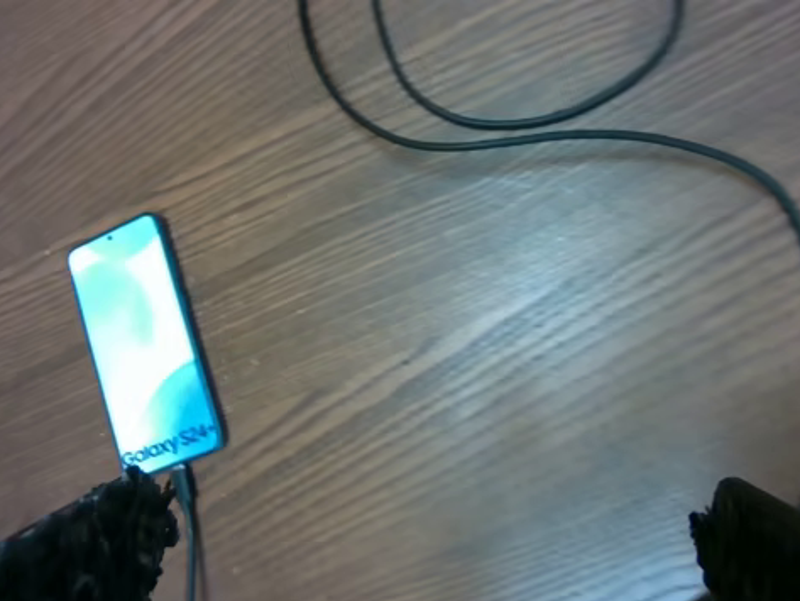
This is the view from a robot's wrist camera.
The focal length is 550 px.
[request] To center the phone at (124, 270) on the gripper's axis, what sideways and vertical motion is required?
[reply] 0.208 m to the left, 0.056 m down
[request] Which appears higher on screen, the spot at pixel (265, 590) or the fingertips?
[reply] the fingertips
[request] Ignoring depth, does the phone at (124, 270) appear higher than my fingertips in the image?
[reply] yes
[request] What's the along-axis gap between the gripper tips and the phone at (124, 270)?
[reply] 0.255 m
